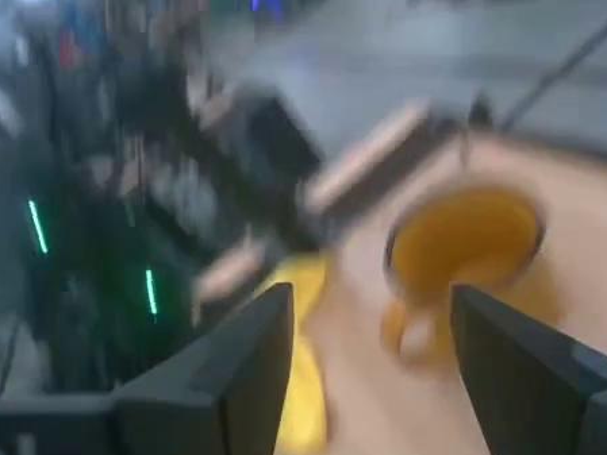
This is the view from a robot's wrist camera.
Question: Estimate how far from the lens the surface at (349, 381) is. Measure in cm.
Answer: 57

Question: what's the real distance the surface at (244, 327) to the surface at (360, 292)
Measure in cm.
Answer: 60

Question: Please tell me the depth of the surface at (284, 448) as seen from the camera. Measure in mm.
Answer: 538

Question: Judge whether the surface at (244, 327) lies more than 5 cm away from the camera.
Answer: Yes.

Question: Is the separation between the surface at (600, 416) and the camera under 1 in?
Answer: No.

